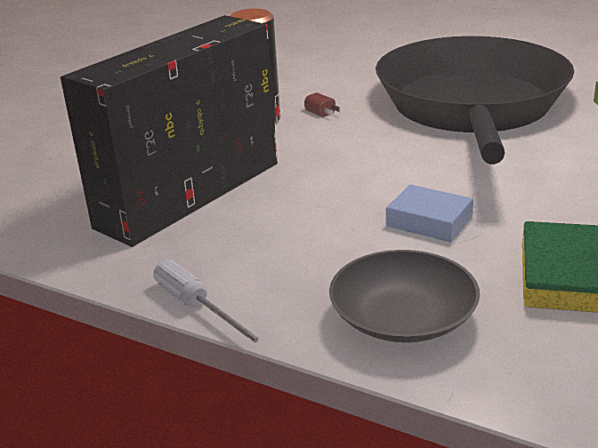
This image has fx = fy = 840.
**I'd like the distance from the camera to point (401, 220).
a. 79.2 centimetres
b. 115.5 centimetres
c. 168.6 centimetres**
a.

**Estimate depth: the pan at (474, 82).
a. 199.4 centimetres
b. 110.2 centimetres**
b.

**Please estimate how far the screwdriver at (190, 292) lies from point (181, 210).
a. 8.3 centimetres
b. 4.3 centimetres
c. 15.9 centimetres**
c.

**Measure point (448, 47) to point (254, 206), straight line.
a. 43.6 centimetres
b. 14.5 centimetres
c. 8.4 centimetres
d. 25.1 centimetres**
a.

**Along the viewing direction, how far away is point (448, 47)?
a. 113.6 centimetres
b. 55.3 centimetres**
a.

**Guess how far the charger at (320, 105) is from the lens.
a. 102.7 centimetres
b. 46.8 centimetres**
a.

